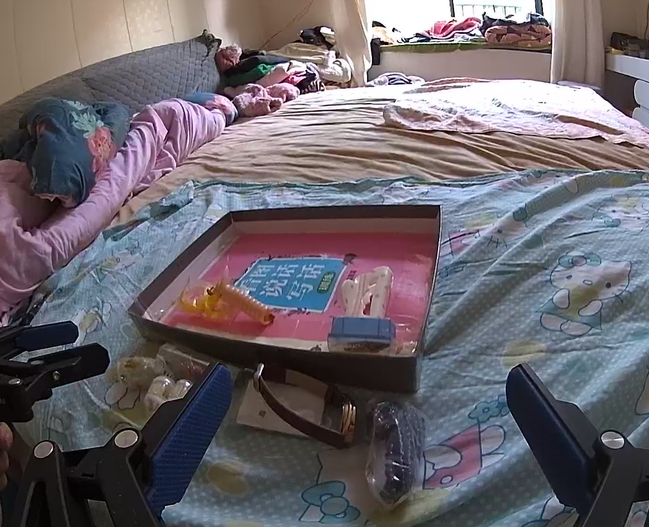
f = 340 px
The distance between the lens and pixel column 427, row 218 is 0.386 meters.
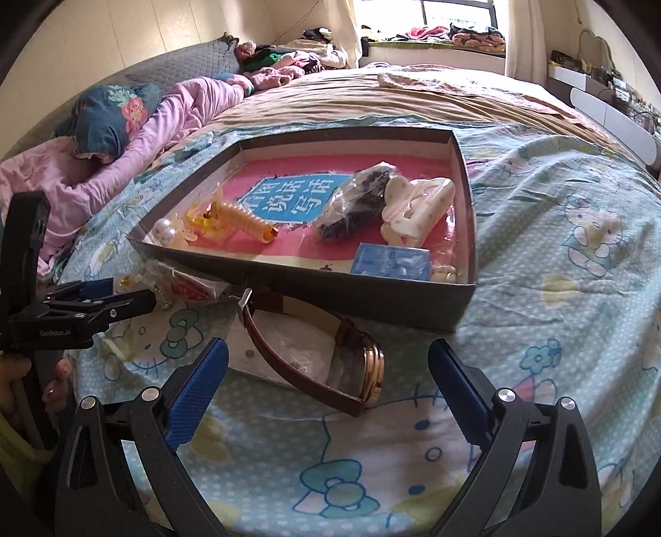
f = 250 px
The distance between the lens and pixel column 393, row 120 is 0.353 meters.
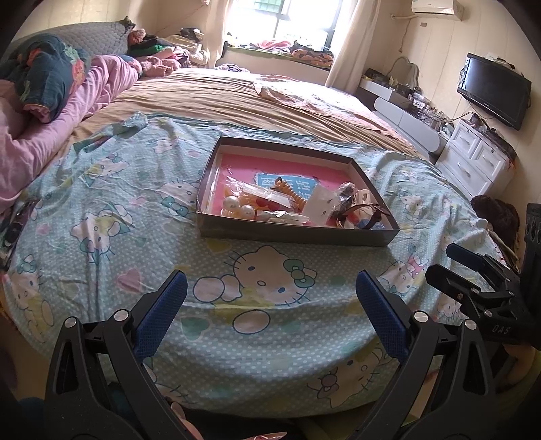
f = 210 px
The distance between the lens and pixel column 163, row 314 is 0.079 meters.
